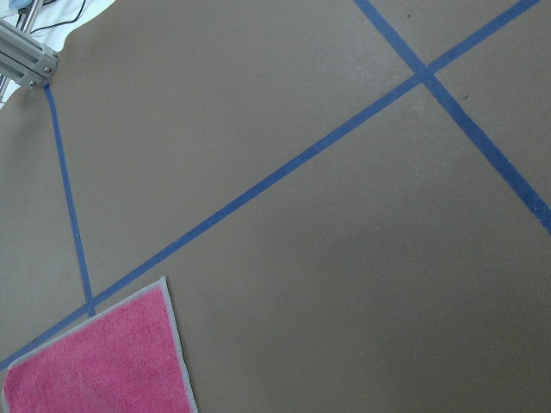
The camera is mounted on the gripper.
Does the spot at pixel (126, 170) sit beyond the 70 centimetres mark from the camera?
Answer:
nope
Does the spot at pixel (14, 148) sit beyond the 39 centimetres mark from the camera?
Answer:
yep
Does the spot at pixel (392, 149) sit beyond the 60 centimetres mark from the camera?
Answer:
nope
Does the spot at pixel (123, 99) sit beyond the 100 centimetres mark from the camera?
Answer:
nope
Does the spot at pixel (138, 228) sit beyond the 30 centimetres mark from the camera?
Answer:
yep
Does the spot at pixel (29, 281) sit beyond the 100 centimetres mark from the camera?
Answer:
nope
